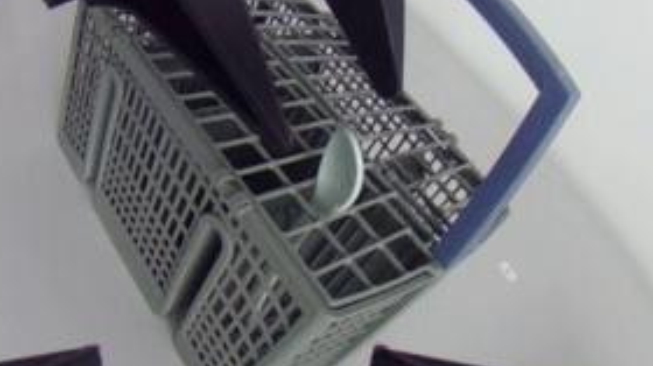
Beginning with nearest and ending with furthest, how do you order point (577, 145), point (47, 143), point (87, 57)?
point (87, 57) → point (47, 143) → point (577, 145)

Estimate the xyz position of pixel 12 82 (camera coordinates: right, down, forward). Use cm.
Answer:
(-22.2, -7.7, 32.9)

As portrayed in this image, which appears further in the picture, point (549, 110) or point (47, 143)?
point (47, 143)

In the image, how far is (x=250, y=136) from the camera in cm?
21.0

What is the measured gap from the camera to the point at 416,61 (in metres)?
0.660

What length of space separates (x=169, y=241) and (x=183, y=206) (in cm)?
2.2

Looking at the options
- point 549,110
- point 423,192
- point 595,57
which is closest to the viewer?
point 549,110

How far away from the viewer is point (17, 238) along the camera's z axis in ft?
0.834

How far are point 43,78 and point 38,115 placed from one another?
4.2cm

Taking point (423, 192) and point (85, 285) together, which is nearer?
point (423, 192)

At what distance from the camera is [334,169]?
0.639 ft

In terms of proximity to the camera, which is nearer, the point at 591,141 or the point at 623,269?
the point at 623,269

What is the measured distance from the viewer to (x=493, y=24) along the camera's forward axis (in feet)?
0.573

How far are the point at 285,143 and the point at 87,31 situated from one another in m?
0.161

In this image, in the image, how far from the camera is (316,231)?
19.1 cm

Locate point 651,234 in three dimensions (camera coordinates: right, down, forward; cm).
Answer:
(42.6, 5.6, 59.3)

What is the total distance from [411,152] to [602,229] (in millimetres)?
489

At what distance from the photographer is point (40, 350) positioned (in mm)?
221

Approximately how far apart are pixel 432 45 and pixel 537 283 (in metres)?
0.398

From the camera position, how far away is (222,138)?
0.691 feet

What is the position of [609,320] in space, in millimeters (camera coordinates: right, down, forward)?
(303, 135, 489)

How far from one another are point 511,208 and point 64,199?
0.422 metres

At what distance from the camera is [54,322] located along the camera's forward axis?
235 millimetres
